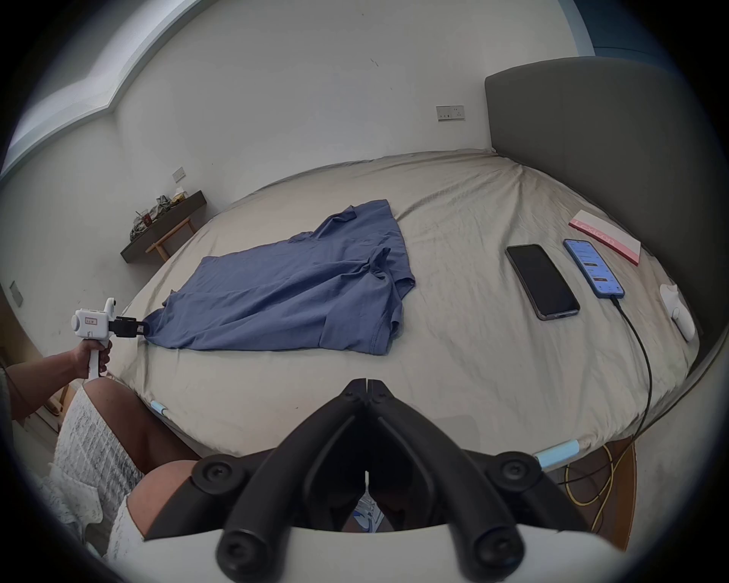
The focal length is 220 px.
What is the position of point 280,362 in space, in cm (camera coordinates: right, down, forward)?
(-11.2, 9.5, 26.8)

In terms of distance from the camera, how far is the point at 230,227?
0.852 m

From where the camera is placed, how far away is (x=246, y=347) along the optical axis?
0.297 metres

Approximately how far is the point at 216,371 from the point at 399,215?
0.497 m

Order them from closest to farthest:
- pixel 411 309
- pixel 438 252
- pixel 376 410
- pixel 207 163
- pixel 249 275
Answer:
pixel 376 410 < pixel 411 309 < pixel 438 252 < pixel 249 275 < pixel 207 163

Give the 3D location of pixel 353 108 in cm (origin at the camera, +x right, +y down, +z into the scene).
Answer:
(-6.0, -111.0, 100.0)

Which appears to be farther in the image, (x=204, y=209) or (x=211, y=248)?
(x=204, y=209)

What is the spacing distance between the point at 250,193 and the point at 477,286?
1725mm

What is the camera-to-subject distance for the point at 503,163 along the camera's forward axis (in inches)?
29.65

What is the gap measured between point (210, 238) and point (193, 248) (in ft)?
0.354

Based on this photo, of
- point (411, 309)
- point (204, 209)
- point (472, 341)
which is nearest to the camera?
point (472, 341)

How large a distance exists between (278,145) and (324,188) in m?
0.740

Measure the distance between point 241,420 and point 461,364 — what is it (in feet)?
0.897

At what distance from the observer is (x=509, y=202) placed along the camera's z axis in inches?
17.77

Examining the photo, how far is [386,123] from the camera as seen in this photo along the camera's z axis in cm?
105.6

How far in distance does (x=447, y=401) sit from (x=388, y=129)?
142.1 centimetres

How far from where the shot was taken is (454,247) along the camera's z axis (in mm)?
363

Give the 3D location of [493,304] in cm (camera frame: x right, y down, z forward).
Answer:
(17.4, 1.8, 25.6)

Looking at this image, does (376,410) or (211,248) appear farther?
(211,248)

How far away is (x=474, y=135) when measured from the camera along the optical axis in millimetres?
1010

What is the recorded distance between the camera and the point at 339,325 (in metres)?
0.271

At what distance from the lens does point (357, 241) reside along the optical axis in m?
0.438

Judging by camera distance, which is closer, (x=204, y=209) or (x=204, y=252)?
(x=204, y=252)
